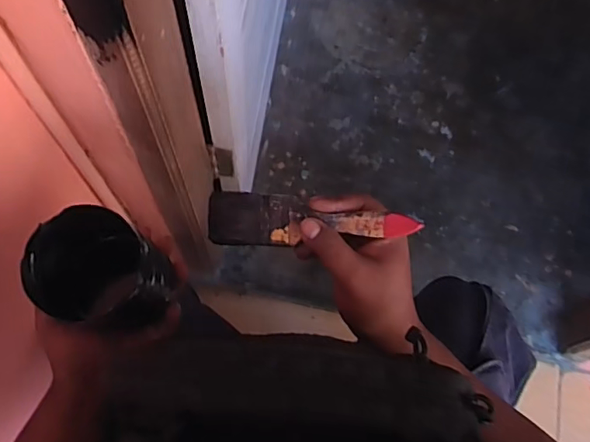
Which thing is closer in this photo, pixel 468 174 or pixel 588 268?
pixel 588 268

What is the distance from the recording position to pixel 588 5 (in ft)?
4.795

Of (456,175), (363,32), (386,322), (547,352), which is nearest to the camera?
(386,322)

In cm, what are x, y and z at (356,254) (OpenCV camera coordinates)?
(4.7, 2.6, 40.9)

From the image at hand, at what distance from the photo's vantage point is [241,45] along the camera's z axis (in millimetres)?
756

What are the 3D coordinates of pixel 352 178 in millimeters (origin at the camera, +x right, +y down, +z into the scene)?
(129, -94, 1189)

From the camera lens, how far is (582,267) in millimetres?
1098

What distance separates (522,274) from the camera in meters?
1.096

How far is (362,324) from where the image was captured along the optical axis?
1.382 ft

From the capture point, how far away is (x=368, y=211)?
419 mm

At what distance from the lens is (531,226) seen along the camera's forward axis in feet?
3.787

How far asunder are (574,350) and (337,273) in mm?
786

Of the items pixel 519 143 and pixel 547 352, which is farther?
pixel 519 143

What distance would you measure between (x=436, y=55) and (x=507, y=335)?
0.872 m

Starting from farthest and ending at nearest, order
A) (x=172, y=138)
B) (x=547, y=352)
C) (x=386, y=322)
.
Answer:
(x=547, y=352)
(x=172, y=138)
(x=386, y=322)

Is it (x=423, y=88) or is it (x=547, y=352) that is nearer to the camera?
(x=547, y=352)

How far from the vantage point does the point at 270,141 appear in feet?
4.057

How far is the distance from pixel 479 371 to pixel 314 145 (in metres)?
0.728

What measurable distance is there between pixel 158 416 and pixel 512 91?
1247mm

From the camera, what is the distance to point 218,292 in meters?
1.091

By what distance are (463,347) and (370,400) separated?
0.339 meters

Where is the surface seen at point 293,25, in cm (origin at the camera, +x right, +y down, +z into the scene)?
(-0.4, -49.6, 136.5)

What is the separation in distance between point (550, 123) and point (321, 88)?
556 mm
